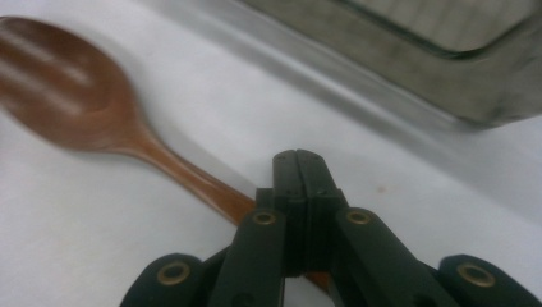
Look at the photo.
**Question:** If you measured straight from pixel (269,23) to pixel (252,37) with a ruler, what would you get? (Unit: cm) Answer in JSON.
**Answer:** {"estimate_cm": 1.0}

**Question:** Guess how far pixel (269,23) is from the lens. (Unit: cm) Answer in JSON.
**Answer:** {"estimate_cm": 12.1}

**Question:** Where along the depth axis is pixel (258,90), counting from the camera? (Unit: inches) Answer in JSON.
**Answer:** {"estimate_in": 4.7}

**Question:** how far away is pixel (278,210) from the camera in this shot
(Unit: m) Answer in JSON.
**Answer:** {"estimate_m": 0.075}

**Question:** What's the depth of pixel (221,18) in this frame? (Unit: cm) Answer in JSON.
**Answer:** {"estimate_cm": 12.2}

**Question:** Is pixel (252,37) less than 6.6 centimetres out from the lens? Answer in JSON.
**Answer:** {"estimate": false}

